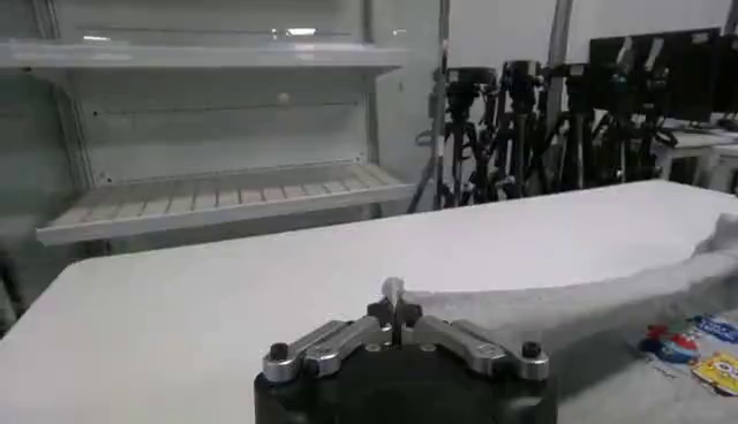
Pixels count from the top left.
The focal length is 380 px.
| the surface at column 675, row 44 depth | 156.7 centimetres. |
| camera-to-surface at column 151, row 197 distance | 102.5 centimetres. |
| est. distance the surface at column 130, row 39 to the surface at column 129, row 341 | 105.7 centimetres. |
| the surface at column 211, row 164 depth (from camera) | 123.6 centimetres. |
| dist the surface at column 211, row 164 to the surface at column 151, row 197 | 25.4 centimetres. |
